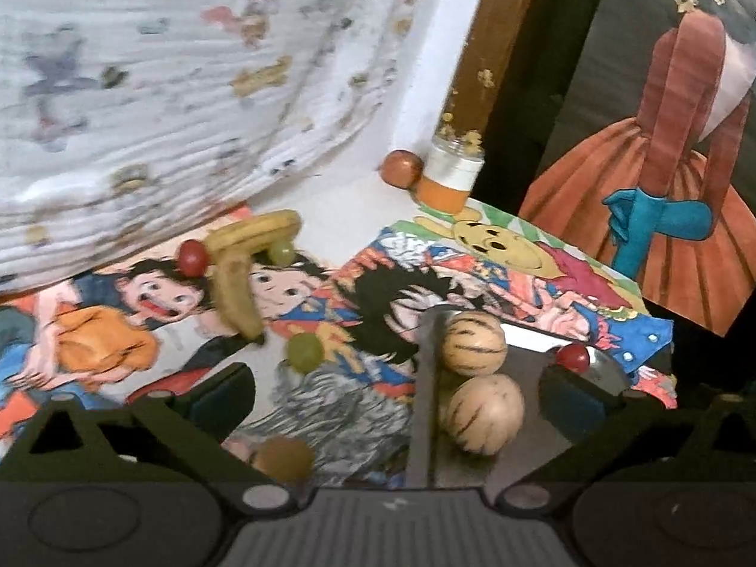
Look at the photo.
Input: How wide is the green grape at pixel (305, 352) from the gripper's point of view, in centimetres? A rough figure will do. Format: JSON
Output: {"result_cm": 3}
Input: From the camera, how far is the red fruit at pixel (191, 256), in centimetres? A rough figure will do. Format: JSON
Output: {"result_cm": 33}
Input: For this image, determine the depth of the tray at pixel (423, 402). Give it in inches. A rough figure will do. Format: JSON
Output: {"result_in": 11}
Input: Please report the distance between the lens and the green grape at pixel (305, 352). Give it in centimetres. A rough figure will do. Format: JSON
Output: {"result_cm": 29}
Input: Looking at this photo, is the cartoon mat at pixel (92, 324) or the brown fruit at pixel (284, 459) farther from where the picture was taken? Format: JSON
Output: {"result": "cartoon mat"}
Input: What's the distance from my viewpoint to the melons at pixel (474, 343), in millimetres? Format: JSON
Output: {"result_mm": 319}
